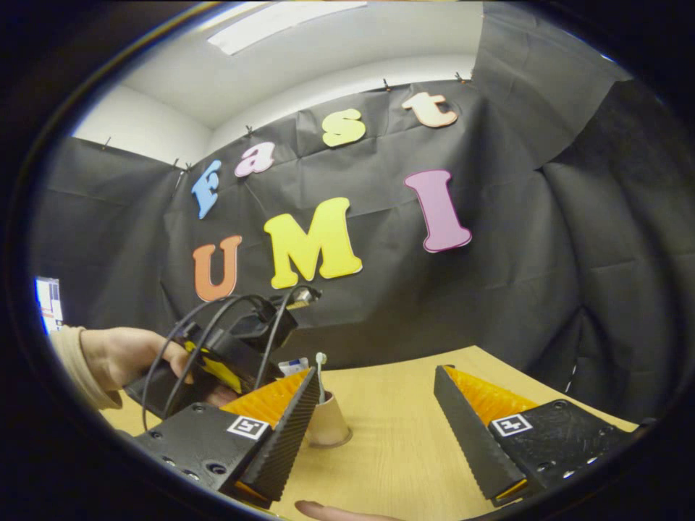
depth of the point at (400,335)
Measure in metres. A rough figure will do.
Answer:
0.68 meters.
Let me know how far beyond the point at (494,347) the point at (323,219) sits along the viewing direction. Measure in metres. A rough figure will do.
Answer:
0.28 meters.
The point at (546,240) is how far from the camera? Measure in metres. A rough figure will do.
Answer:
0.52 meters.
